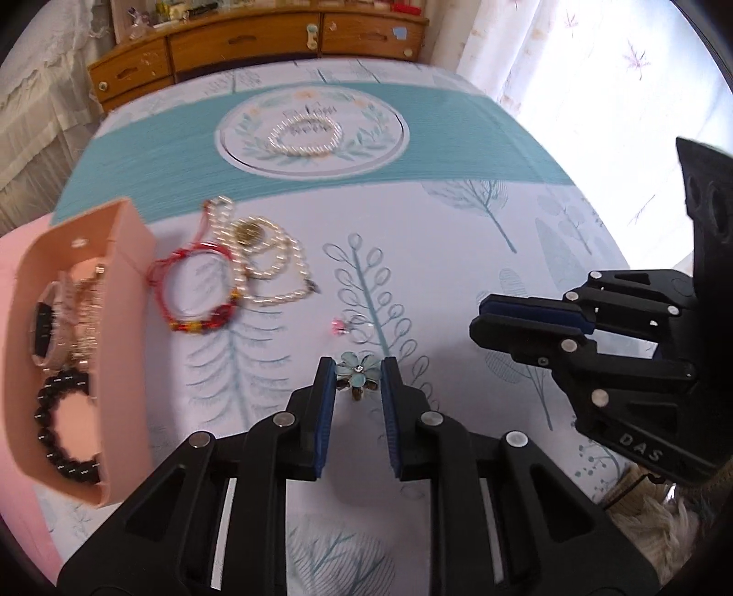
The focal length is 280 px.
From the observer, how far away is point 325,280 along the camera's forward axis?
180 mm

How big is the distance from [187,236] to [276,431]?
174mm

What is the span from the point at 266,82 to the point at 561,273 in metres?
0.446

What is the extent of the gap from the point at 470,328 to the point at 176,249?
203 mm

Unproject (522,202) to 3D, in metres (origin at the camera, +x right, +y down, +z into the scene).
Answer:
(0.171, -0.090, 0.252)

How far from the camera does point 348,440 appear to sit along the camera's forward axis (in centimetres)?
13.7

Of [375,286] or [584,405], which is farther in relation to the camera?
[375,286]

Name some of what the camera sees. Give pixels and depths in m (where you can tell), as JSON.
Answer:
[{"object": "black bead bracelet", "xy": [69, 422]}, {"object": "pale blue flower brooch", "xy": [359, 371], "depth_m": 0.131}, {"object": "red cord bracelet", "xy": [197, 288]}, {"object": "pink organizer box", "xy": [124, 256], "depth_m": 0.118}, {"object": "pearl necklace", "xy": [270, 260]}]

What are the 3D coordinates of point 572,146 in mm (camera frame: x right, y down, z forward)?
(389, -258, 355)

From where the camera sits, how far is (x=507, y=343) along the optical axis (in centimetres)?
12.1

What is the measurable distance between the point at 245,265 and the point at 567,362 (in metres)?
0.188

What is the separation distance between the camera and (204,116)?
260mm

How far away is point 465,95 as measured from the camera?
0.379 metres

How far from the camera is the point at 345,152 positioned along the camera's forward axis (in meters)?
0.243

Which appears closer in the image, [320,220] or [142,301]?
[142,301]

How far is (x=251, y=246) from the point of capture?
0.599 ft

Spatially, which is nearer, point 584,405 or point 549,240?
point 584,405

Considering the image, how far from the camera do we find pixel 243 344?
153mm
